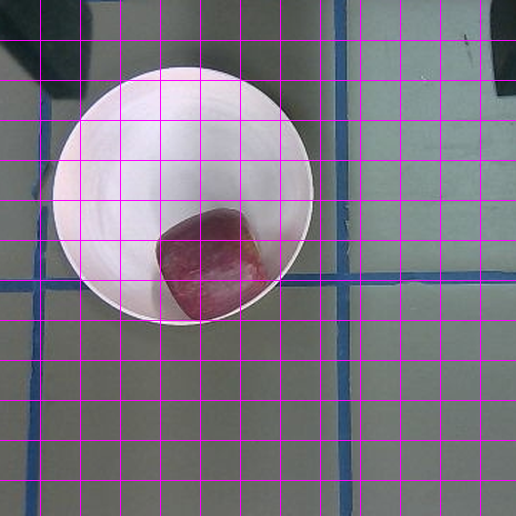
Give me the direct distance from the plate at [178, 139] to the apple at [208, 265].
Around 13.3 centimeters.
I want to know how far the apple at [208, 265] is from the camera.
Around 45.1 centimeters.
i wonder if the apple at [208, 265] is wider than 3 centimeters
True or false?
True.
